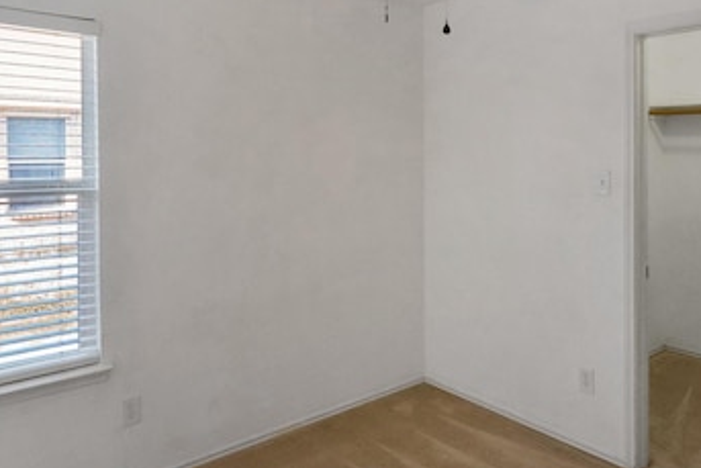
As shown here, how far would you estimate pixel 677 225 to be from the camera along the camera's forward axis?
403 centimetres

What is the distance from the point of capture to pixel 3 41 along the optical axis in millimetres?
2322

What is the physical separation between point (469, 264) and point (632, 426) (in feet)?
4.11

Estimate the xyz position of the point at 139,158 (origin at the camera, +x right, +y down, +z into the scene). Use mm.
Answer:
(-975, -368, 2665)

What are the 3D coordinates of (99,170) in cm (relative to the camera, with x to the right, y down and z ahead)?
(-111, -30, 256)

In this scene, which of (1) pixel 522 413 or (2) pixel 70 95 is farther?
(1) pixel 522 413

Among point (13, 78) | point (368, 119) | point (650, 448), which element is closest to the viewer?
point (13, 78)

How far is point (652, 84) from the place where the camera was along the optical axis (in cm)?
393

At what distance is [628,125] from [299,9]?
185 cm

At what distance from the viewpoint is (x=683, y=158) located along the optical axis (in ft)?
12.9

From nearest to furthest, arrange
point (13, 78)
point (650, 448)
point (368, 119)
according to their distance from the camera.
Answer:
point (13, 78) → point (650, 448) → point (368, 119)

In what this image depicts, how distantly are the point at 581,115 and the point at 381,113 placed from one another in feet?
4.04

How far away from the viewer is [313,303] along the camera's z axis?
3.32 metres

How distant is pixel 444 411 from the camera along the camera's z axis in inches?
135

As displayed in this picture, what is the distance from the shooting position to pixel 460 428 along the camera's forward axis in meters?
3.22

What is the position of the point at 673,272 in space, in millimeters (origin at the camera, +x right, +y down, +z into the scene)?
(2455, 282, 4096)

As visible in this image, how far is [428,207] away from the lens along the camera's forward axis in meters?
3.75

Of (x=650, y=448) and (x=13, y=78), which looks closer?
(x=13, y=78)

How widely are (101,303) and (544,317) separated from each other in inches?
88.8

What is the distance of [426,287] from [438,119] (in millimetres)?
1140

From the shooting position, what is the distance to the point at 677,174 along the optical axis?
397cm

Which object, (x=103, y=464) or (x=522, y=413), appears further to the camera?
(x=522, y=413)

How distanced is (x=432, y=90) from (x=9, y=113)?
2351 millimetres
